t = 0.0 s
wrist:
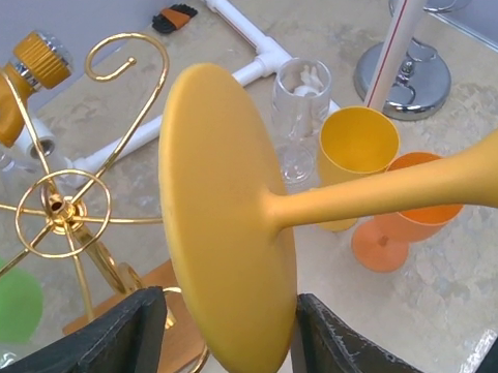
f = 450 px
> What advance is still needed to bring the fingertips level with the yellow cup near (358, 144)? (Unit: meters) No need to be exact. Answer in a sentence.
It's 0.32m.
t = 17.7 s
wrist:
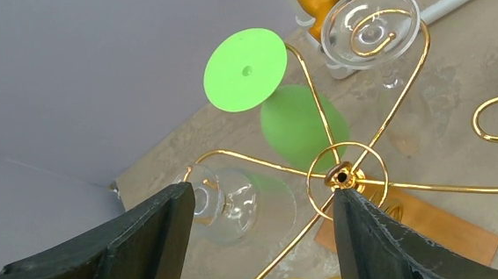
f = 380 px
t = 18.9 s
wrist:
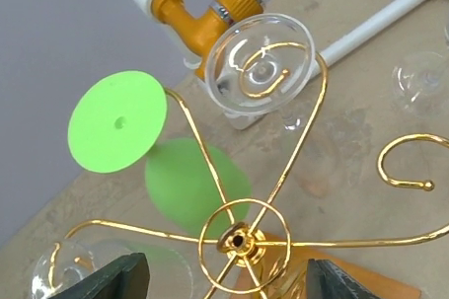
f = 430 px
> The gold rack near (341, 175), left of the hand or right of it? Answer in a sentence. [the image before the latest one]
The answer is right.
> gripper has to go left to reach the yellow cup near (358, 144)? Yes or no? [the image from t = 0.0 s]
no
